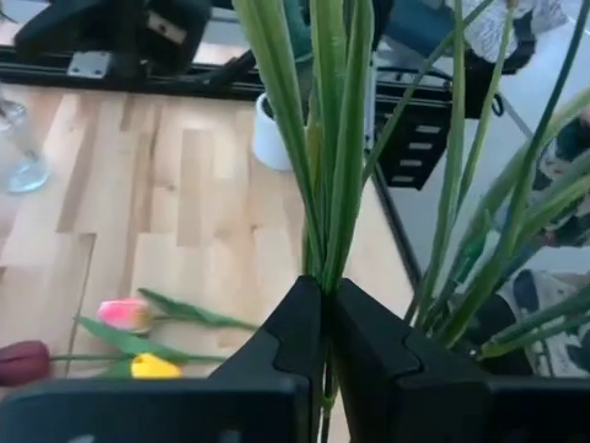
Of pixel (x=409, y=148) and the maroon tulip at (x=17, y=362), the one farther from the camera is pixel (x=409, y=148).
The distance between the lens and pixel (x=348, y=358) is 3.2 in.
From pixel (x=183, y=160) to the maroon tulip at (x=17, y=362) it is 12.7 in.
